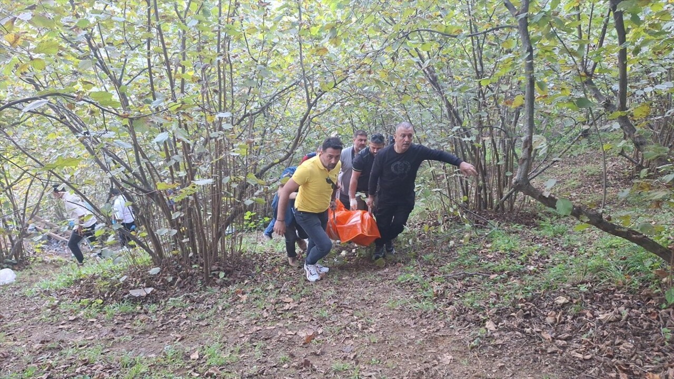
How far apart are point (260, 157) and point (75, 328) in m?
2.68

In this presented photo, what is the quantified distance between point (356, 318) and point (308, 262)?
4.07 feet

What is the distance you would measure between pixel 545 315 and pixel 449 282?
3.52ft

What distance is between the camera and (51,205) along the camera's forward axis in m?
11.1

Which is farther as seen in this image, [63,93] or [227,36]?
[227,36]

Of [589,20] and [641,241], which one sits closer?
[641,241]

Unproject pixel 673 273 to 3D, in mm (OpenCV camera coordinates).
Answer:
(2468, 620, 3008)

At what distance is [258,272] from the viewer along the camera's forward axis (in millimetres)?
5332

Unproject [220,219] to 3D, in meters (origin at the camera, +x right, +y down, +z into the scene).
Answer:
(-1.45, 0.38, 5.13)

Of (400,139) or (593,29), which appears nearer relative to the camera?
(400,139)

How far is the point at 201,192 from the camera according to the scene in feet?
16.6

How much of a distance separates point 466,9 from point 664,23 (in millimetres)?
2296

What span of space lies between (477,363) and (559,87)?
2712mm

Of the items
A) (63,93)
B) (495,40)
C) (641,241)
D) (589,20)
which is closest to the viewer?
(63,93)

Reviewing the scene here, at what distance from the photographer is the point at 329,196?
478cm

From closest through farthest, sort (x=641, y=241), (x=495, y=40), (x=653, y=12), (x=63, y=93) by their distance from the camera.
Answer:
(x=63, y=93) → (x=641, y=241) → (x=653, y=12) → (x=495, y=40)

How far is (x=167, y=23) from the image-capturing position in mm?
4426

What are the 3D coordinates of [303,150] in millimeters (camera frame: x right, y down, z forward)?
(-815, -943, 9984)

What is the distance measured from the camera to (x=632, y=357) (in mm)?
2818

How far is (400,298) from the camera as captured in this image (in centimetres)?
418

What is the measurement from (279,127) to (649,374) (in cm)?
671

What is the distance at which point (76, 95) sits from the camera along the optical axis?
8.18 feet

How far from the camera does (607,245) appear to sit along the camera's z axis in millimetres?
4172
